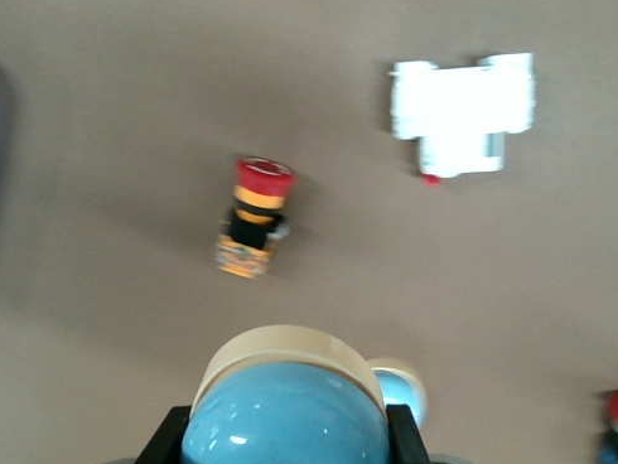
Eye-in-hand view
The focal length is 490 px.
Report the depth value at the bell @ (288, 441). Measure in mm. ~118 mm.
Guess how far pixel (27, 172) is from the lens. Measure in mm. ~366 mm.
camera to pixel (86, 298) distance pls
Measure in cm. ~39.0 cm.
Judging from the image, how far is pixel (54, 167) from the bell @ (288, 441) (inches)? ~12.6 in.
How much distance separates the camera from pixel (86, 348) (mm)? ~404 mm.
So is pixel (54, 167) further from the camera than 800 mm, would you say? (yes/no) No.
